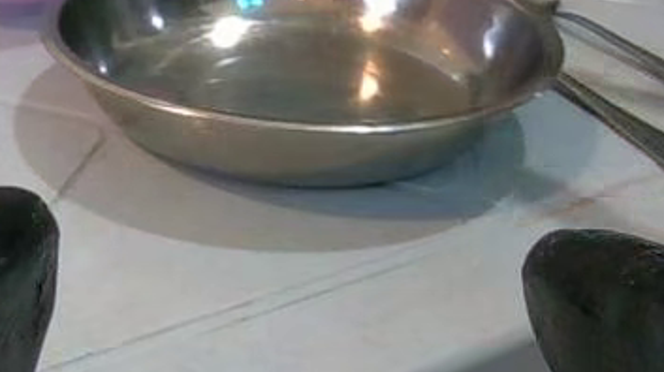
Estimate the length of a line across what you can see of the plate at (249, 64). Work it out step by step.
Actual span ~ 13.8 cm
Edge pixels: (52, 57), (556, 75)
Span in pixels = sqrt((556 - 52)**2 + (75 - 57)**2) = 504 px
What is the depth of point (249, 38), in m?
0.28
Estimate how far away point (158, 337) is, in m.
0.16
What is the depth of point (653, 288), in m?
0.08
